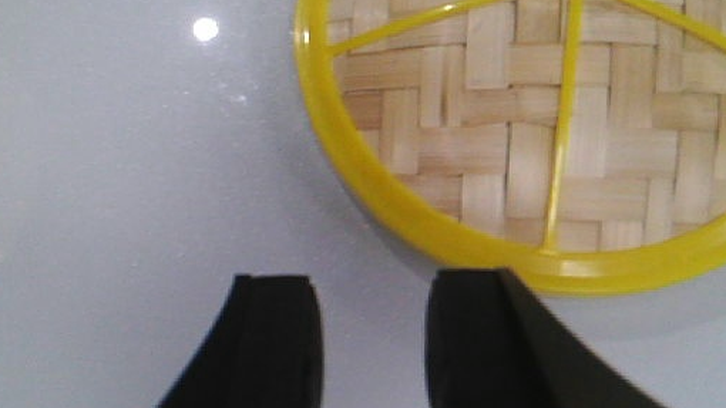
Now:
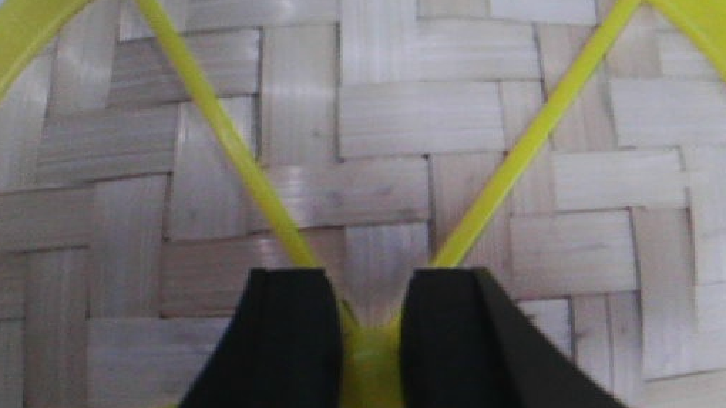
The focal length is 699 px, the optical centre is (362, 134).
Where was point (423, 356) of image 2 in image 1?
on the gripper
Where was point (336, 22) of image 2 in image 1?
out of view
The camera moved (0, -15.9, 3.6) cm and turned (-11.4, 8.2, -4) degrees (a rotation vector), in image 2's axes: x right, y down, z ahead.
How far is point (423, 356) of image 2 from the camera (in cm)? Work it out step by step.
Match in image 1: it moves with the camera, so can't triangulate
Depth ≈ 9.5 cm
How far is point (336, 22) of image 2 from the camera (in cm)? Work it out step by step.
Match in image 1: out of view, so can't triangulate
Depth ≈ 15.3 cm
